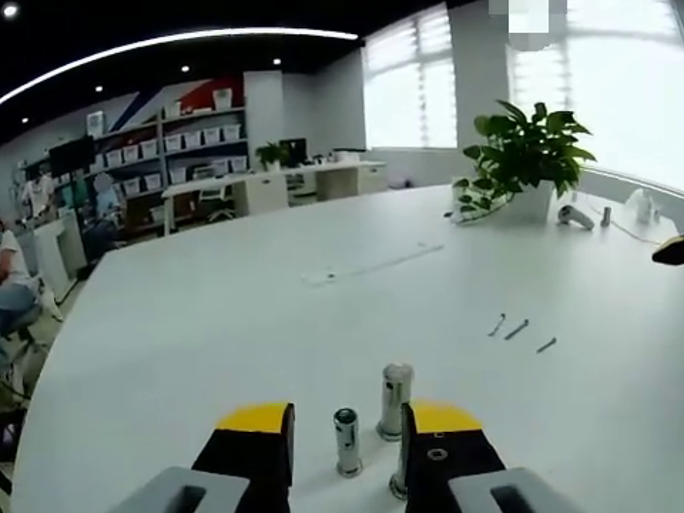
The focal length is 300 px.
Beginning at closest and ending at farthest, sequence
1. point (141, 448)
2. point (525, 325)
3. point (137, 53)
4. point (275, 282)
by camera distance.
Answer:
point (141, 448) → point (525, 325) → point (275, 282) → point (137, 53)

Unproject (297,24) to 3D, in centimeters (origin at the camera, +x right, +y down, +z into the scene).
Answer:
(-65.8, -345.4, 347.1)

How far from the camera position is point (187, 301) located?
426mm

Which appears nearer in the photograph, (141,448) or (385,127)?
(141,448)

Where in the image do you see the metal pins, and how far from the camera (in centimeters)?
(351, 441), 15.4 centimeters

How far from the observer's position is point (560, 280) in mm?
415

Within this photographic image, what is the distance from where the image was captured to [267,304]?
16.16 inches

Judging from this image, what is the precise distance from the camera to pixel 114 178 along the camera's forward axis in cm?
373.2

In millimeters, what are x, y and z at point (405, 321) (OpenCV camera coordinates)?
(76, 77, 350)

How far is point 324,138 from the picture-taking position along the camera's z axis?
522.3 cm

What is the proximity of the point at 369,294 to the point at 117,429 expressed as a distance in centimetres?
35.8

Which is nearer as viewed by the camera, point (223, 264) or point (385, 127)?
point (223, 264)

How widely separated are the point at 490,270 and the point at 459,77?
2883 millimetres

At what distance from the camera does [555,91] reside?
67.70 inches

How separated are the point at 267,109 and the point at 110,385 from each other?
5389 mm

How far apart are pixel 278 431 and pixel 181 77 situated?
5.801 metres

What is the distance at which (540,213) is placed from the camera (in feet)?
2.462

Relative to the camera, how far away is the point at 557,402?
0.196m
